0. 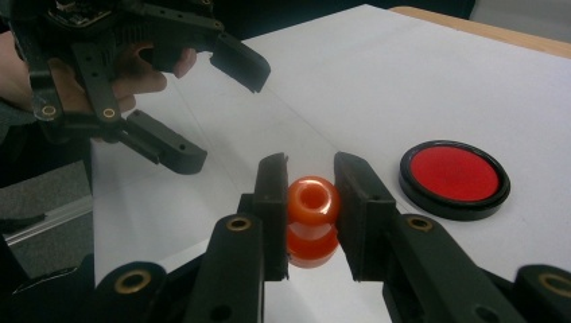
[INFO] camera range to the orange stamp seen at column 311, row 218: 9.0 cm
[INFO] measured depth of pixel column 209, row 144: 28.0 cm
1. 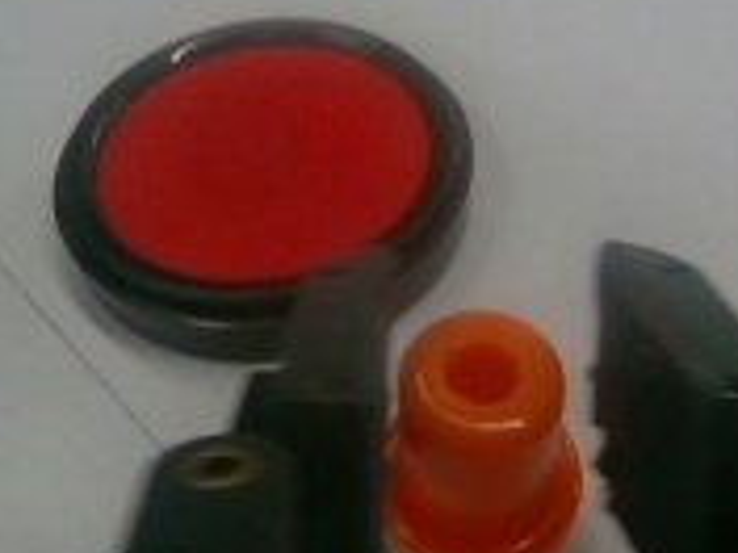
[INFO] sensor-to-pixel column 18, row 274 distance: 15.6 cm
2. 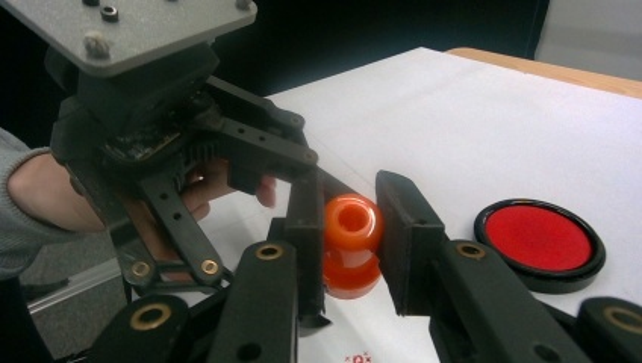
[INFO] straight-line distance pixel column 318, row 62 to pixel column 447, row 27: 44.5 cm
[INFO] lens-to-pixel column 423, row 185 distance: 27.8 cm
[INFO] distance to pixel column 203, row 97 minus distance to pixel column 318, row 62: -52.2 cm
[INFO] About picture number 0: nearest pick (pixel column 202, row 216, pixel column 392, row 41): pixel column 202, row 216
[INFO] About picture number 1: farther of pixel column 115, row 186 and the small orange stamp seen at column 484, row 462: pixel column 115, row 186
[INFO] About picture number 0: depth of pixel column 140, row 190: 24.4 cm
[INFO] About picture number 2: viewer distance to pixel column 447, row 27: 88.4 cm
